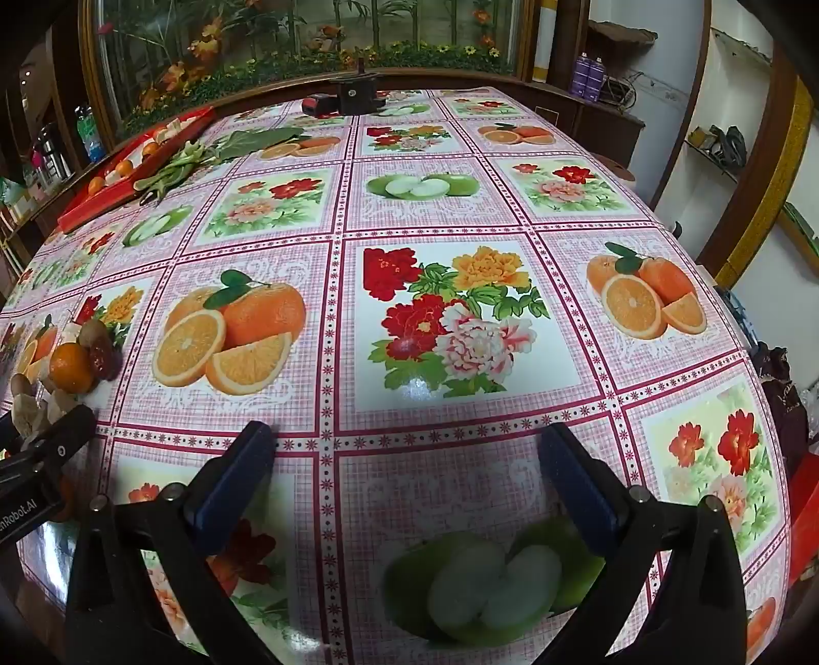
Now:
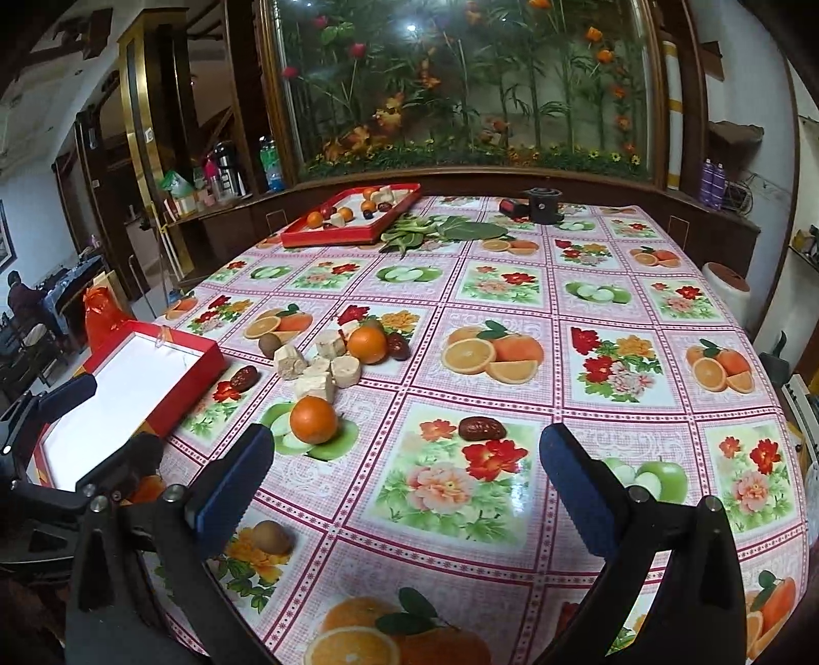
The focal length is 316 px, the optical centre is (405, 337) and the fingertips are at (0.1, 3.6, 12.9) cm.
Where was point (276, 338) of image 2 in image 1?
[23, 379]
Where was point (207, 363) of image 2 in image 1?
out of view
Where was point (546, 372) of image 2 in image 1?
[306, 354]
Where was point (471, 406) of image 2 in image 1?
[184, 452]
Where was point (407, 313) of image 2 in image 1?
[133, 290]
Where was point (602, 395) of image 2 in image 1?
[422, 387]
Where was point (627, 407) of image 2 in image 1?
[480, 406]
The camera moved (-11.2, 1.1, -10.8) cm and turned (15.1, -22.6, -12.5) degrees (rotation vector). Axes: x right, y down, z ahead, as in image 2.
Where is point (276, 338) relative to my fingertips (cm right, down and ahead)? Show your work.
Match in image 1: (23, 379)
Lens distortion: too large to triangulate
Depth ≈ 29.8 cm
Right of the camera ≈ -12.9 cm
Down from the camera ≈ 0.1 cm
Offset = (right, down, depth) - fingertips = (-12.9, 0.1, 29.8) - (0.1, 3.6, 12.9) = (-13.0, -3.5, 16.9) cm
Between the fingers? no
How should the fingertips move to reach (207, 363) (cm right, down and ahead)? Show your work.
Match in image 1: out of view, so can't triangulate
Depth ≈ 26.8 cm
Right of the camera ≈ -19.7 cm
Down from the camera ≈ 2.6 cm
Offset = (right, down, depth) - fingertips = (-19.7, 2.6, 26.8) - (0.1, 3.6, 12.9) = (-19.8, -1.0, 13.9) cm
Between the fingers? no
